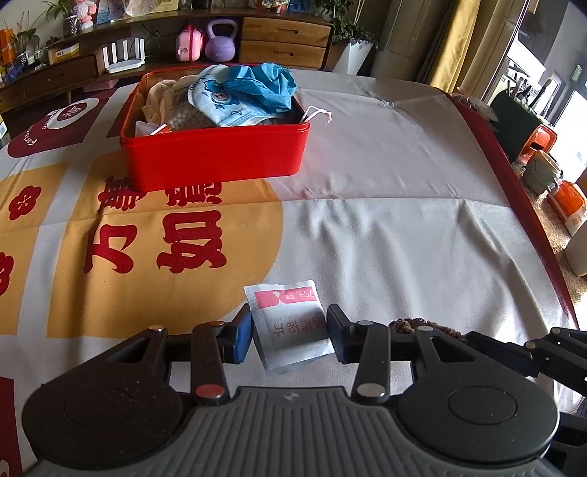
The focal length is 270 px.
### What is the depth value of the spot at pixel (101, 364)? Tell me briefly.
Around 61 millimeters.

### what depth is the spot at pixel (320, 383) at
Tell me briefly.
Close to 169 millimeters.

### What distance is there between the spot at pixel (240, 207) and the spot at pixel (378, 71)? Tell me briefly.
Approximately 1802 millimeters.

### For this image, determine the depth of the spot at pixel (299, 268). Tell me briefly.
219 millimeters or so.

